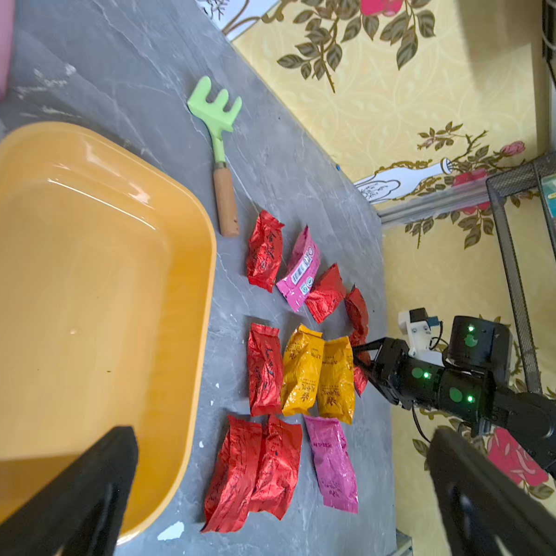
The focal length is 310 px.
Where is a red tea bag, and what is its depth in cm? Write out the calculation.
Pixel: (263, 344)
Edge pixels: (248, 370), (282, 368)
Apparent span = √((282 − 248)² + (370 − 368)²) = 34 px
True span ≈ 4.3 cm
Depth = focal length × true span ÷ apparent span = 310 × 4.3 ÷ 34 = 39.2 cm
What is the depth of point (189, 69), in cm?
40.0
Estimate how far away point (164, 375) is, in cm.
27.5
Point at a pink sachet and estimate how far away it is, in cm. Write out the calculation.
Pixel: (335, 471)
Edge pixels: (322, 418), (344, 510)
Apparent span = √((344 − 322)² + (510 − 418)²) = 95 px
True span ≈ 13.0 cm
Depth = focal length × true span ÷ apparent span = 310 × 13.0 ÷ 95 = 42.4 cm
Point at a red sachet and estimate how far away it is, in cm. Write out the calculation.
Pixel: (226, 502)
Edge pixels: (213, 473), (254, 482)
Apparent span = √((254 − 213)² + (482 − 473)²) = 42 px
True span ≈ 4.4 cm
Depth = focal length × true span ÷ apparent span = 310 × 4.4 ÷ 42 = 32.5 cm
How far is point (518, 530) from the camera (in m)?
0.06
